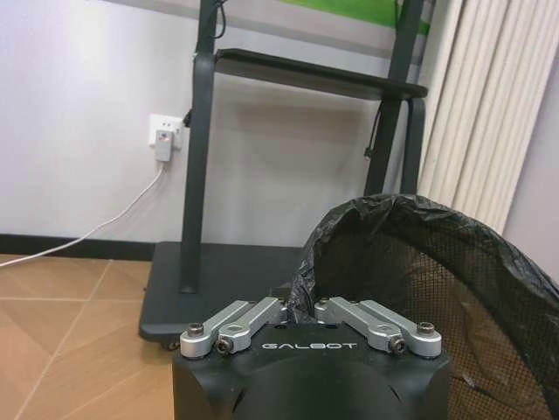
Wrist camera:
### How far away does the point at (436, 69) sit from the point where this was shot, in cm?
I'd estimate 93 cm.

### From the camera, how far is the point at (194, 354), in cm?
Its depth is about 14 cm.

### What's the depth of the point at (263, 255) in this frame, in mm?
The camera is 996 mm from the point at (263, 255).

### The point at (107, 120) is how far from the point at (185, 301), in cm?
The distance is about 55 cm.

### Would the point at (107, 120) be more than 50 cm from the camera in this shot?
Yes.

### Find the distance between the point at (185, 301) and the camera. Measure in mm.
Looks like 710 mm.

